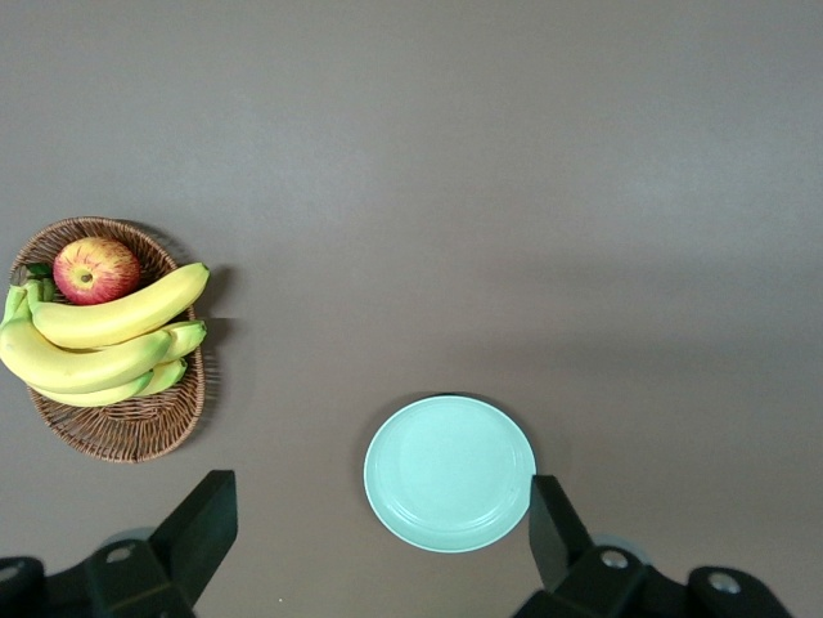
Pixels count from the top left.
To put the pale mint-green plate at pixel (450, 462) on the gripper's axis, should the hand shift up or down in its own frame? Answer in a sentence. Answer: It's down in the gripper's frame.
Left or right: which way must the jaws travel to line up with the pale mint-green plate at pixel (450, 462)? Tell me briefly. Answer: My answer: right.
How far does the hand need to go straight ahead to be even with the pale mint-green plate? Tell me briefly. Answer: 0.419 meters forward.
